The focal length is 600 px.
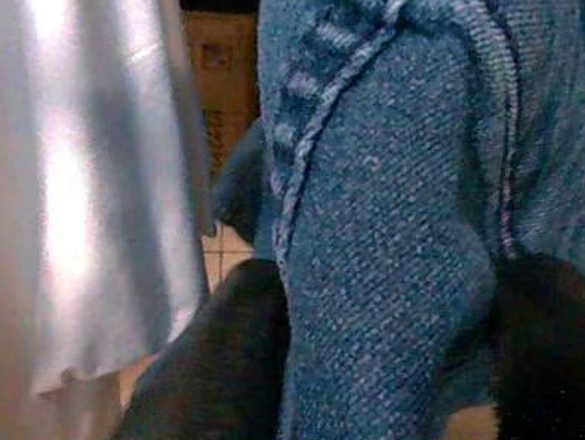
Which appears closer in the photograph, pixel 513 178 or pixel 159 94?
pixel 513 178

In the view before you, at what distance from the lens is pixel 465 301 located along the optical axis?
0.238 feet

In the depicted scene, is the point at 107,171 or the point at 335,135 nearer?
the point at 335,135

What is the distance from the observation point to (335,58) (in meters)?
0.08

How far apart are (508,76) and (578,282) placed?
0.03m

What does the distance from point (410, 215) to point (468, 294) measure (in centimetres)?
1.2

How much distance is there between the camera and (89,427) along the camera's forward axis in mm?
427

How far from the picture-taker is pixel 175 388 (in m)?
0.07

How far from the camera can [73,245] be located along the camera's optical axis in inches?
11.83

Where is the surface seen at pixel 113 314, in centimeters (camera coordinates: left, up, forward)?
(9.4, -5.0, 32.8)

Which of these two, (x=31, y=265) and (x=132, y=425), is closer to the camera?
(x=132, y=425)

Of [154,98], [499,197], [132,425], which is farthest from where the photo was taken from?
[154,98]

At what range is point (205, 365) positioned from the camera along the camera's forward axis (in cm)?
6.7

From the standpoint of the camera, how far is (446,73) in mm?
75

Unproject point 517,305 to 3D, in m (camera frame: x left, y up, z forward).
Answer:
(-0.028, -0.011, 0.072)

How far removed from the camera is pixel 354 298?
0.230ft

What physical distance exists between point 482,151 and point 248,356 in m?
0.04

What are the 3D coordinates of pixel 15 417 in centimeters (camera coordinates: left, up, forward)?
(15.7, -11.3, 35.7)

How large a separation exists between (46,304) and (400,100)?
0.918 feet

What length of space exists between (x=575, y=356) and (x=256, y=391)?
0.04 meters

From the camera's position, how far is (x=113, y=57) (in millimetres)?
268

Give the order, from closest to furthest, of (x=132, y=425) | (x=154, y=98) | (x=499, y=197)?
(x=132, y=425) < (x=499, y=197) < (x=154, y=98)
